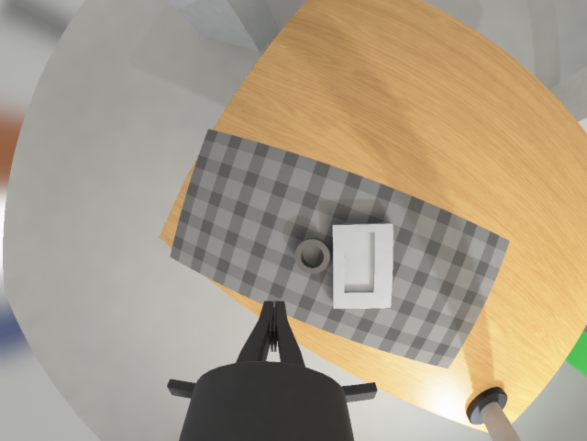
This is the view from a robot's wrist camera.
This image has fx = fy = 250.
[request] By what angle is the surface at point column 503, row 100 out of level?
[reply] 0°
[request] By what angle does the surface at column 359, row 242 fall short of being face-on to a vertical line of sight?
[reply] 0°
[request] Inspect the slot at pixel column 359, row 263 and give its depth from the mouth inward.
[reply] 0.7cm
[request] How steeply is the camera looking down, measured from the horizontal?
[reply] 78°
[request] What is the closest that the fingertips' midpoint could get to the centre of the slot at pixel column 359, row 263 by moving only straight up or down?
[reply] 6.6cm
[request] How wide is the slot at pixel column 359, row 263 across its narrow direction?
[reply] 4.1cm
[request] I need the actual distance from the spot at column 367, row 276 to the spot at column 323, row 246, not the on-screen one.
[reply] 7.5cm
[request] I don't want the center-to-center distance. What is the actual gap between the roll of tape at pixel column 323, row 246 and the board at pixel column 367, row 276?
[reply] 0.4cm
